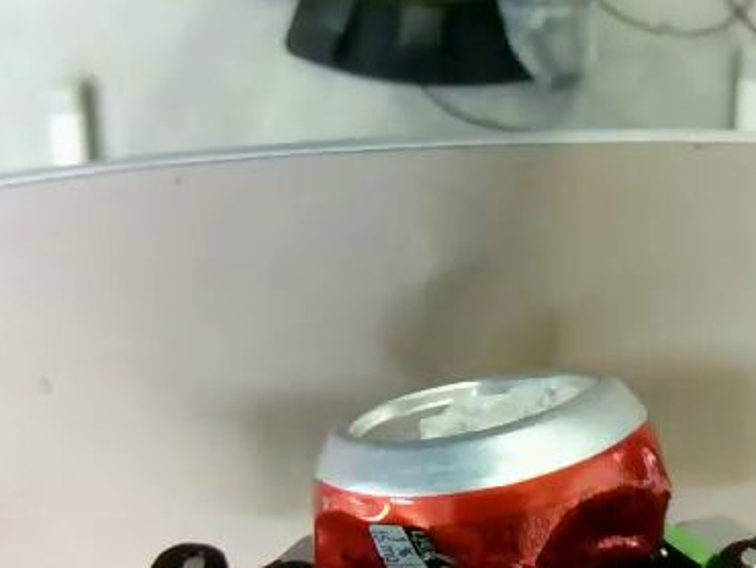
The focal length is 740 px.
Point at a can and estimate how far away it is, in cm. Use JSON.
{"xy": [489, 509], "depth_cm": 9.3}
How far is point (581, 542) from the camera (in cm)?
9.6
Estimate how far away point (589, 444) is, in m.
0.097
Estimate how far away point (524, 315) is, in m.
0.136
